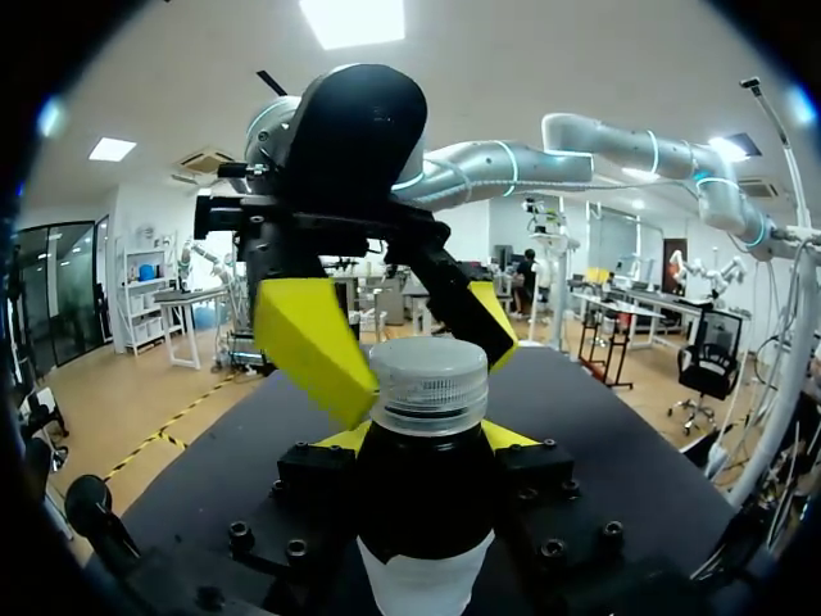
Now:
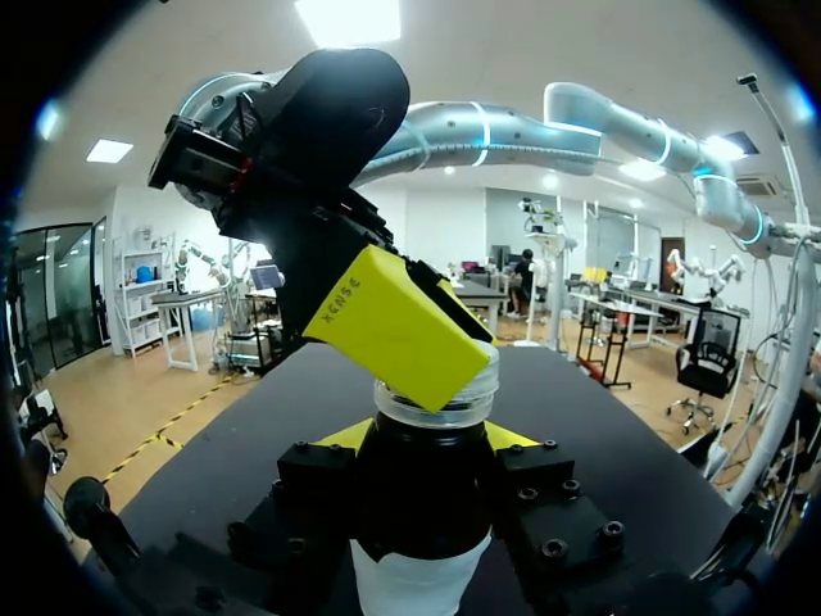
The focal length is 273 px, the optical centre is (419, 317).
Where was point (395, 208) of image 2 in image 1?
hidden
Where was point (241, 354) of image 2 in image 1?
[244, 353]
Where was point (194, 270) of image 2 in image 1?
[196, 268]
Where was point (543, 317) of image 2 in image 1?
[545, 317]
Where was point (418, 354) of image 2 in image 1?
moved
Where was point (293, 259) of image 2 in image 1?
moved
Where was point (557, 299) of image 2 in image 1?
[559, 300]
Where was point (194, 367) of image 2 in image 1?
[196, 365]
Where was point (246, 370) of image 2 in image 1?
[249, 368]
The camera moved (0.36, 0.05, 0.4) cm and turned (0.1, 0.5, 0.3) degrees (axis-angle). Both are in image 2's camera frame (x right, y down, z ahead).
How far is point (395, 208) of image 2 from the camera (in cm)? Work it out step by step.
Match in image 1: hidden, so can't triangulate
Depth ≈ 469.5 cm
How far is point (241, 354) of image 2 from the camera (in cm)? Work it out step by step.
Match in image 1: (244, 353)
Lens distortion: too large to triangulate
Depth ≈ 218.4 cm
